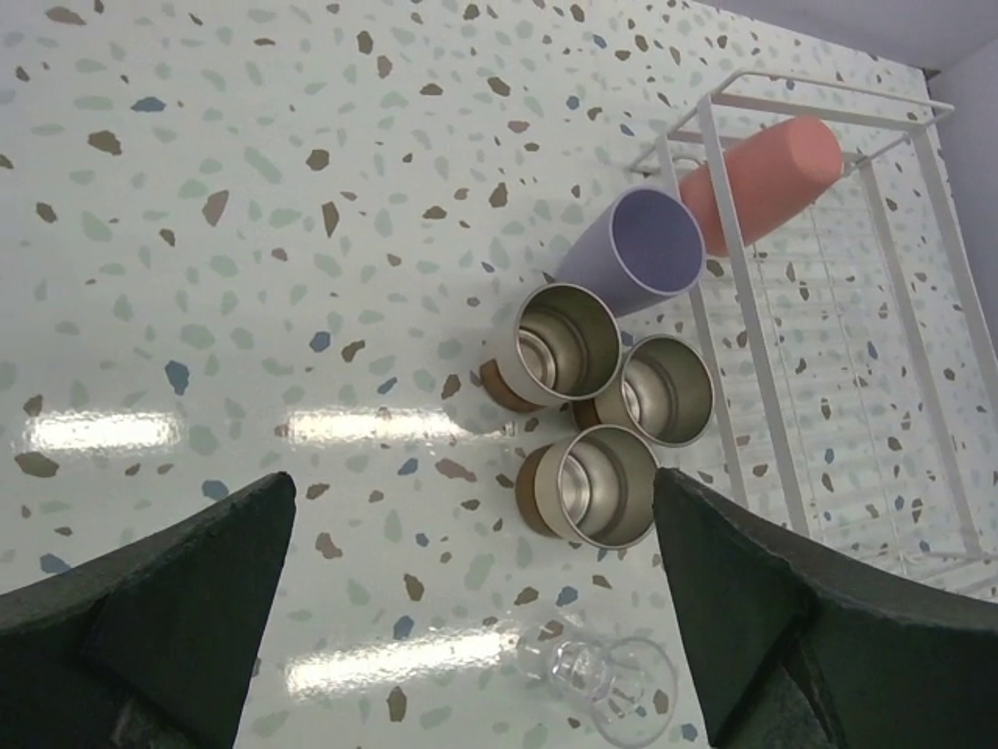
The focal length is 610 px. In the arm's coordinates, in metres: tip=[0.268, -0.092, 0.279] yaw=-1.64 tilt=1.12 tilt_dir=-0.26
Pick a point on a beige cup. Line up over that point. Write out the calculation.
Beige cup: at (587, 484)
Going straight down, the gripper lands at: (333, 509)
Offset right in the image ≈ 0.186 m
Offset up in the image ≈ 0.021 m
Image right, in the arm's axes = (cos(yaw), sin(yaw)) = (cos(-1.64), sin(-1.64)) = (-0.069, -0.998)
Image up, in the arm's axes = (-sin(yaw), cos(yaw)) = (0.998, -0.069)
Move = offset right × image right + offset up × image up = 0.186 × (-0.069, -0.998) + 0.021 × (0.998, -0.069) = (0.008, -0.187) m
New position = tip + move = (0.268, -0.092) + (0.008, -0.187) = (0.276, -0.279) m
Length of the move = √(0.008² + (-0.187)²) = 0.187 m
Already lined up (within 0.02 m)? 0.187 ≥ 0.02, so no
